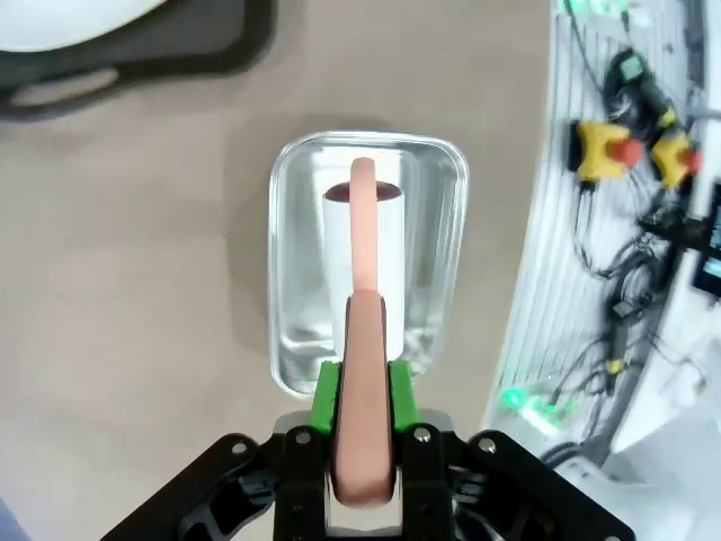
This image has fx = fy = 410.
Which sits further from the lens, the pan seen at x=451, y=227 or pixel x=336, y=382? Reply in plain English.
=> Looks like the pan seen at x=451, y=227.
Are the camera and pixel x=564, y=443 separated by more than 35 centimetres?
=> Yes.
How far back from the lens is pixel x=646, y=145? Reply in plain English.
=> Close to 57.2 centimetres.
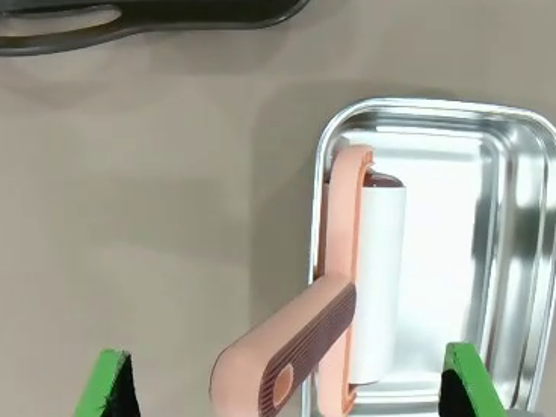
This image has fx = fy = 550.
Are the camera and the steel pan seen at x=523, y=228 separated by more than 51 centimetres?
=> No.
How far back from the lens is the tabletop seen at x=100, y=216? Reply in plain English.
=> Close to 29.4 centimetres.
